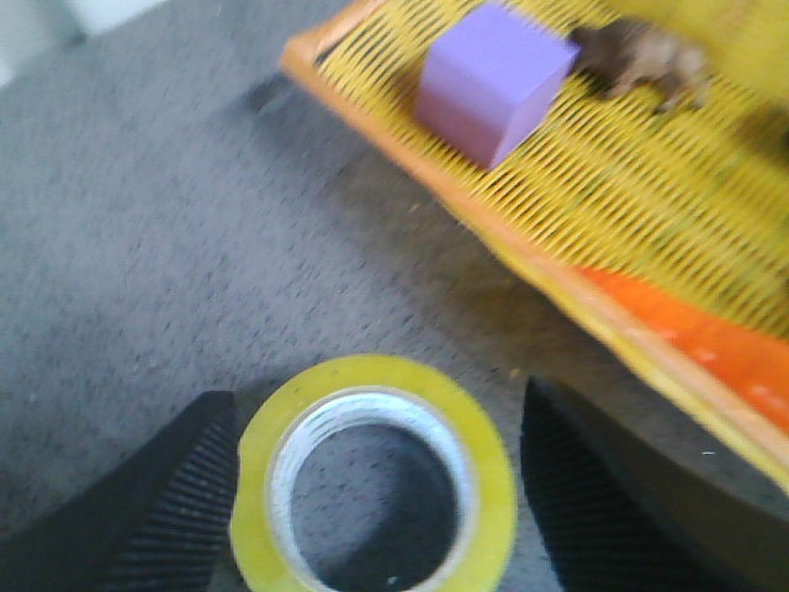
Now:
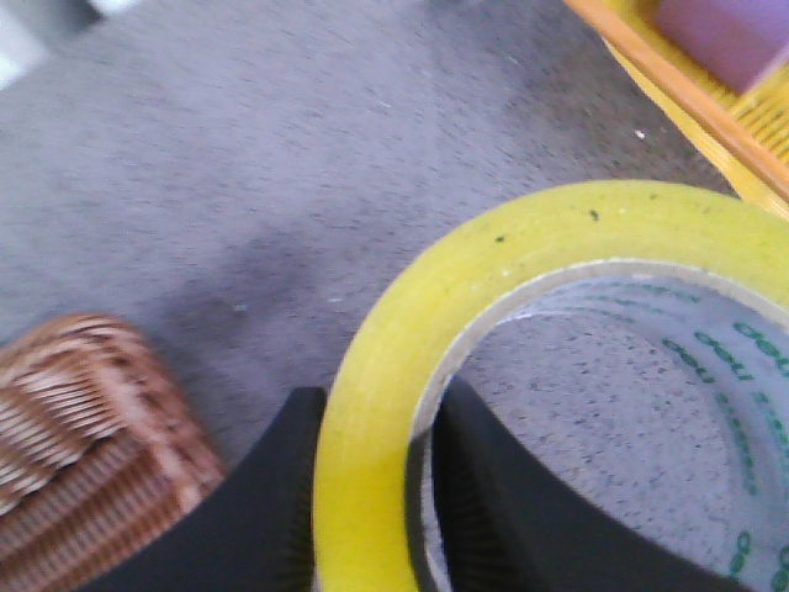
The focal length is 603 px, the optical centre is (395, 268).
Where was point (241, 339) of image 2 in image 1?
[30, 431]
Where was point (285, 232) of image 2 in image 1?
[84, 319]
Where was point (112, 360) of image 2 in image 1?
out of view
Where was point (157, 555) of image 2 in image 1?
on the gripper
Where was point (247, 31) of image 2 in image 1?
[55, 137]
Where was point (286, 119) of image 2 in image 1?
[90, 213]
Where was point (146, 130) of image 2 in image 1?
out of view
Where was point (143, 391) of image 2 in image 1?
out of view
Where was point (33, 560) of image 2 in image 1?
out of view
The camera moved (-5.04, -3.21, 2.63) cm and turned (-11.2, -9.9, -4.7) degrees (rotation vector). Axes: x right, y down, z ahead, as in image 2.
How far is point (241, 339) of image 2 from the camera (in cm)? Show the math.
In image 1: (30, 431)
Lens distortion: small
Corrected for the turn = (30, 431) rotated by (11.2, 9.9, 4.7) degrees = (162, 278)
Parallax in x = 162 - 241 = -79 px
Pixels from centre = 162 - 395 = -233 px
Depth = (focal length × move right - pixels from centre × move ahead) / parallax = (603 × (-5.04) - (-233) × 2.63) / (-79) = (-3039.12 - (-612.79)) / (-79) = -2426.33 / (-79) = 30.7 cm
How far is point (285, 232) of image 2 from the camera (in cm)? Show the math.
In image 1: (84, 319)
Lens distortion: small
Corrected for the turn = (84, 319) rotated by (11.2, 9.9, 4.7) degrees = (207, 181)
Parallax in x = 207 - 285 = -78 px
Pixels from centre = 207 - 395 = -188 px
Depth = (focal length × move right - pixels from centre × move ahead) / parallax = (603 × (-5.04) - (-188) × 2.63) / (-78) = (-3039.12 - (-494.44)) / (-78) = -2544.68 / (-78) = 32.6 cm
